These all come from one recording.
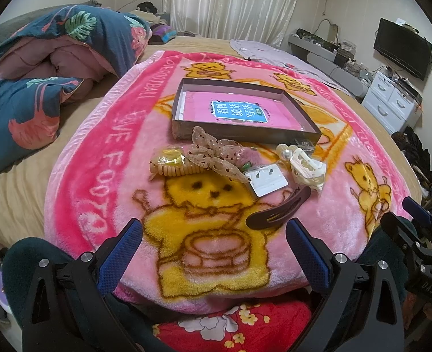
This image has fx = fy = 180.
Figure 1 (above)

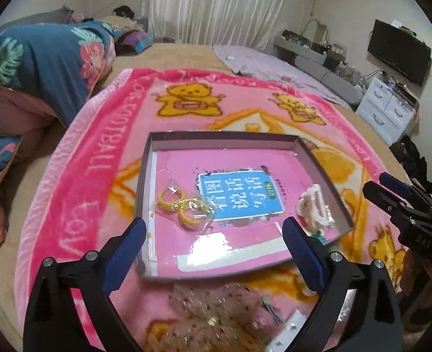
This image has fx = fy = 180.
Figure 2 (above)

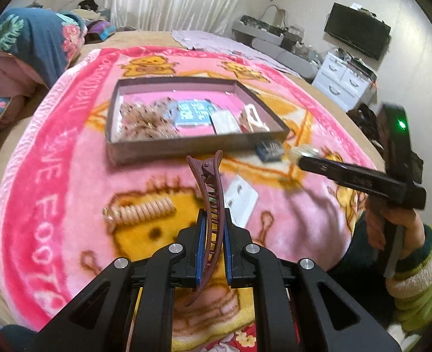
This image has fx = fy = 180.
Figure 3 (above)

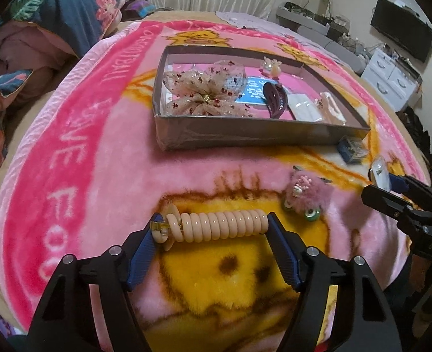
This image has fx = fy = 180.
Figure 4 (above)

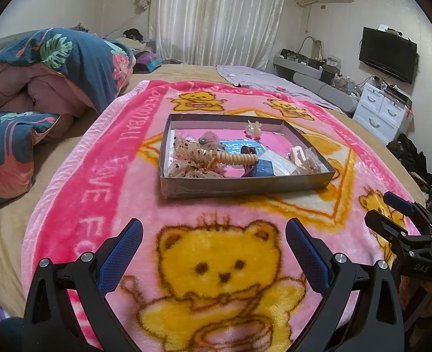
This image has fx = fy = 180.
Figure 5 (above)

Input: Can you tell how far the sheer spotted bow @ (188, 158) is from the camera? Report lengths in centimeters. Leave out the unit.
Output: 25.9
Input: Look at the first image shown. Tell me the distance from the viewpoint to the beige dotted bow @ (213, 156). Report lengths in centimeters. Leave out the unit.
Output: 24.9
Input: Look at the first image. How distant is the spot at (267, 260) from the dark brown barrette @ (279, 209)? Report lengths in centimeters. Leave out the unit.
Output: 7.0
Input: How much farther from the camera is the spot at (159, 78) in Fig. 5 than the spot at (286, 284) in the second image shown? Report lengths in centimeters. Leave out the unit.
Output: 72.5
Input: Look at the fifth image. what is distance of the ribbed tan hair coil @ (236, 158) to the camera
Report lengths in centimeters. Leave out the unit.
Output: 26.0
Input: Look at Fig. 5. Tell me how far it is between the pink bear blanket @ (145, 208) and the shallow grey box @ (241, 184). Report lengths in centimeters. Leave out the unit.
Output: 13.6
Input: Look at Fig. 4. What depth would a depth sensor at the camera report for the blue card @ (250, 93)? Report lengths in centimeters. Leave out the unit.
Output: 23.1
